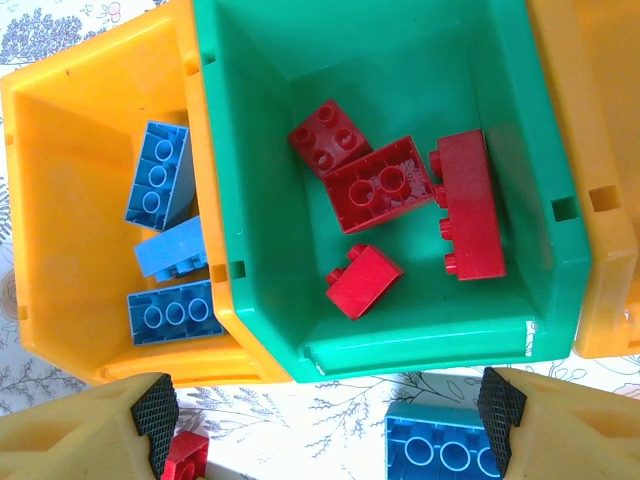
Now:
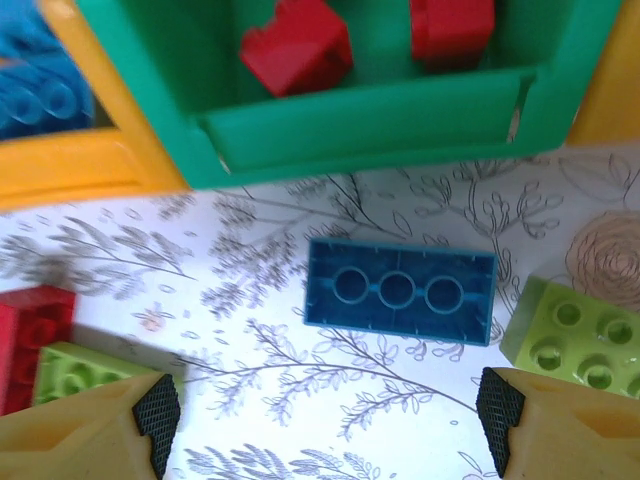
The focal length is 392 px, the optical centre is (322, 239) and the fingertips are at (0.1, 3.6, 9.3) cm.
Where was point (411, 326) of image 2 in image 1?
out of view
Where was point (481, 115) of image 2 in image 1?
[503, 342]
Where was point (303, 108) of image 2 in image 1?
[374, 342]
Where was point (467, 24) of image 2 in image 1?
[485, 272]
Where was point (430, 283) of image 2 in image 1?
[481, 452]
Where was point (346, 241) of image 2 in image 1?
[413, 416]
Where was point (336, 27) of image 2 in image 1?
[392, 274]
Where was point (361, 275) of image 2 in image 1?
[427, 443]
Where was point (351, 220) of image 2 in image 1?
[415, 387]
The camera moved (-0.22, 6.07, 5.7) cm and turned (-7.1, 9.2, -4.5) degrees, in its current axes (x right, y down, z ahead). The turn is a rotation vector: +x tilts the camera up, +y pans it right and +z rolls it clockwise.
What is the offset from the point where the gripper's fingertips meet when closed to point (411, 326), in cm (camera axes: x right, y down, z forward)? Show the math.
In image 1: out of view, so can't triangulate
Depth by eye ≈ 13.6 cm
Right of the camera = (x - centre x) × depth / focal length = (411 - 322) × 13.6 / 392 = 3.1 cm
Down from the camera = (y - centre y) × depth / focal length = (326 - 239) × 13.6 / 392 = 3.0 cm
From the fingertips = (right, down, depth) - fingertips = (3.1, 3.0, 13.6) - (0.1, 3.6, 9.3) = (3.0, -0.6, 4.3) cm
Between the fingers? no
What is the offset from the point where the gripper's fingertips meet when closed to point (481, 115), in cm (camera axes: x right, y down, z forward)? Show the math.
In image 1: (503, 342)
Lens distortion: small
Corrected for the turn = (503, 342) rotated by (7.1, -9.2, 4.5) degrees = (422, 298)
Disparity in y = 298 - 115 = 183 px
Pixels from centre = 298 - 239 = 59 px
Depth = (focal length × move down - pixels from centre × move ahead) / disparity = (392 × 6.07 - 59 × 5.7) / 183 = (2379.44 - 336.3) / 183 = 2043.14 / 183 = 11.2 cm
Right of the camera = (x - centre x) × depth / focal length = (481 - 322) × 11.2 / 392 = 4.5 cm
Down from the camera = (y - centre y) × depth / focal length = (115 - 239) × 11.2 / 392 = -3.5 cm
From the fingertips = (right, down, depth) - fingertips = (4.5, -3.5, 11.2) - (0.1, 3.6, 9.3) = (4.4, -7.1, 1.9) cm
Between the fingers? no
